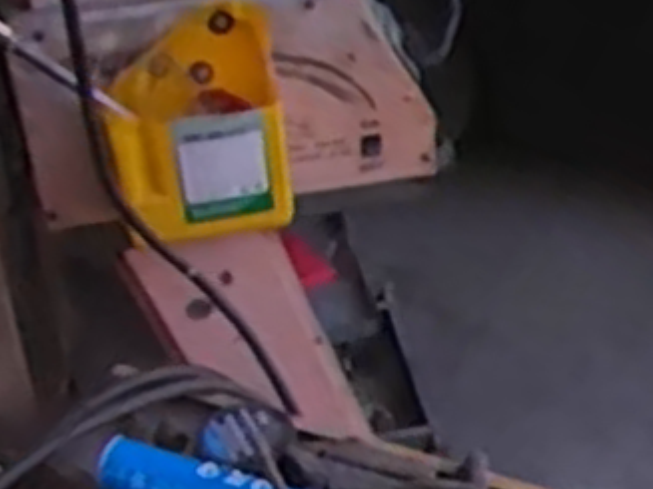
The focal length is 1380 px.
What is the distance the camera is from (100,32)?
144.5 cm

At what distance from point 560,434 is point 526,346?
15.8cm

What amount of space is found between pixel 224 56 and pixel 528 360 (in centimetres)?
88.1

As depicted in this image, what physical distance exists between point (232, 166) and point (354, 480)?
0.50m

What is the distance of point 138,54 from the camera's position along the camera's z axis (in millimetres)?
1465

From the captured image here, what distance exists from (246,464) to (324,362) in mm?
716

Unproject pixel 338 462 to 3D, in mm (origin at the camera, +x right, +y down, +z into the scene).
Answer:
(9, 171, 1079)

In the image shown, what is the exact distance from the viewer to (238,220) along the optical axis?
1.50m

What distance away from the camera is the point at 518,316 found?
222.3 centimetres

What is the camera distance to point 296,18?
1.52 metres

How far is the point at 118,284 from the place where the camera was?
64.80 inches

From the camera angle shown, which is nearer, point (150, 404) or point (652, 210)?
point (150, 404)

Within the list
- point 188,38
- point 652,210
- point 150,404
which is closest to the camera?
point 150,404

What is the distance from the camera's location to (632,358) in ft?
7.21

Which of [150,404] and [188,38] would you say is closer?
[150,404]

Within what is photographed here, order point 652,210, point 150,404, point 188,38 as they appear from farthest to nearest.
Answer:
point 652,210, point 188,38, point 150,404

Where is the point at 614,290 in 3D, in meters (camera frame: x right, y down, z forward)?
(0.472, 0.075, 2.234)

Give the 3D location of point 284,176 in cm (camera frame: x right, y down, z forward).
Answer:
(-4.5, -7.4, 152.2)

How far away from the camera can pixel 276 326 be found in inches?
67.56

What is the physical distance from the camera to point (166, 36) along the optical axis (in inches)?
57.89

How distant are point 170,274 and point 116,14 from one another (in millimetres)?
313

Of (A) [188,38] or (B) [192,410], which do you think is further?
(A) [188,38]

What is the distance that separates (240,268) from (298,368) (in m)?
0.17
